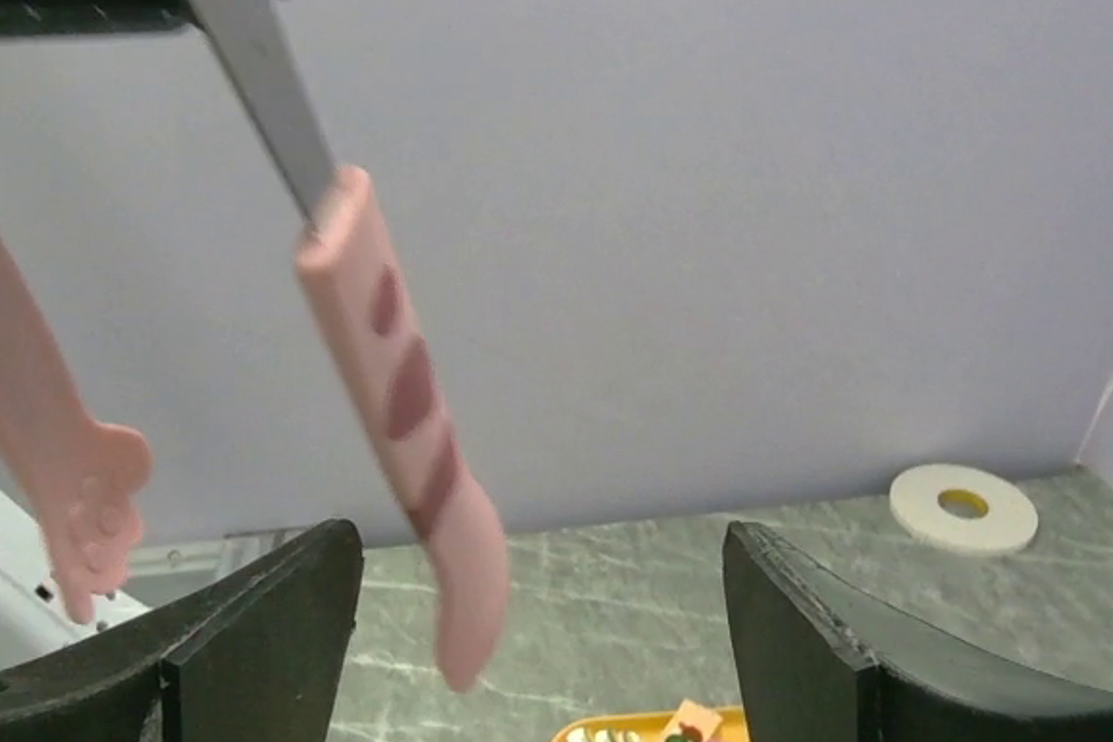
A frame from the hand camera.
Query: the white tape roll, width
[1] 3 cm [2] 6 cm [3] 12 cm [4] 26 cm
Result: [3]
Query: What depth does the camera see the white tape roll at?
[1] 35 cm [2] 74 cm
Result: [2]
